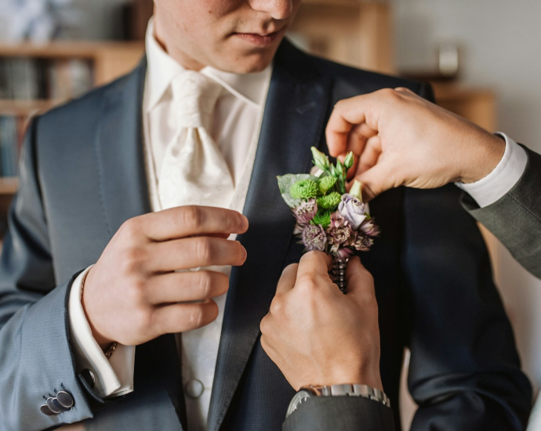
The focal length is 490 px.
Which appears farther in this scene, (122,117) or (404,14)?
(404,14)

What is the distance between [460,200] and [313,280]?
1.22 ft

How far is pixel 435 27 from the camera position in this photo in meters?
4.27

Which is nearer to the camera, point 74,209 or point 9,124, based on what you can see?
point 74,209

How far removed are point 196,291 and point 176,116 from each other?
474 mm

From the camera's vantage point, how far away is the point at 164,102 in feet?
3.75

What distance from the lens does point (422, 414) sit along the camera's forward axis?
0.94 metres

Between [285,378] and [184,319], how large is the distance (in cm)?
25

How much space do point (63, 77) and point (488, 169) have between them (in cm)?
315

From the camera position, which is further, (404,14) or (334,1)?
(404,14)

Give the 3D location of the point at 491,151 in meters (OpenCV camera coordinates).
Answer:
(0.39, -0.11, 0.86)

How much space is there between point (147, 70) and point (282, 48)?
0.33 meters

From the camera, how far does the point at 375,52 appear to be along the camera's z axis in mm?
3658

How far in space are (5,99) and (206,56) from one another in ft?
9.36

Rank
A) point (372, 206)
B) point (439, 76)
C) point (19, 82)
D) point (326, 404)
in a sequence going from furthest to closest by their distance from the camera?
1. point (439, 76)
2. point (19, 82)
3. point (372, 206)
4. point (326, 404)

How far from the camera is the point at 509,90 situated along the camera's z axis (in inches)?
160

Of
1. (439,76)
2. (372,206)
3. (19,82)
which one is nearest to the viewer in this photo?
(372,206)

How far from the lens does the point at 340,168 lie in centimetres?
87

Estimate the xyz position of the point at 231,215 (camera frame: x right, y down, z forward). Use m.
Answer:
(-0.06, 0.00, 0.78)

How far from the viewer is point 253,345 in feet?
3.02

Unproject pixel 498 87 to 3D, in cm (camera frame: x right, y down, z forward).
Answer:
(192, -108, 412)

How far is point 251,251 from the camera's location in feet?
3.09

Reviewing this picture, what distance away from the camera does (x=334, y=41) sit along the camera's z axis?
12.8 feet
